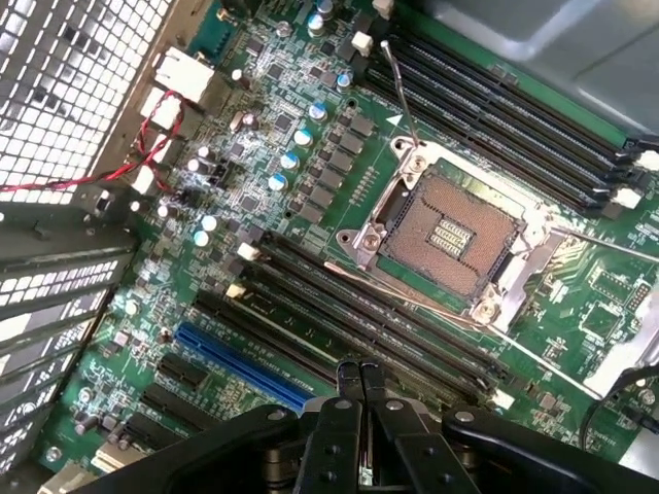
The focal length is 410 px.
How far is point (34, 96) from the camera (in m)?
0.136
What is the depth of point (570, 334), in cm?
21.4
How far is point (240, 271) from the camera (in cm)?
20.1
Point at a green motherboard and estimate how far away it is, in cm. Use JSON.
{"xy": [587, 297], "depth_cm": 21.2}
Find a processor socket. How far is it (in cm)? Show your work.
Location: (449, 236)
Opposite edges: (401, 209), (500, 265)
Span in pixels = √((500 - 401)² + (265 - 209)²) = 114 px
Real span ≈ 5.9 cm
Depth = focal length × real span / span in pixels = 410 × 5.9 / 114 = 21.2 cm
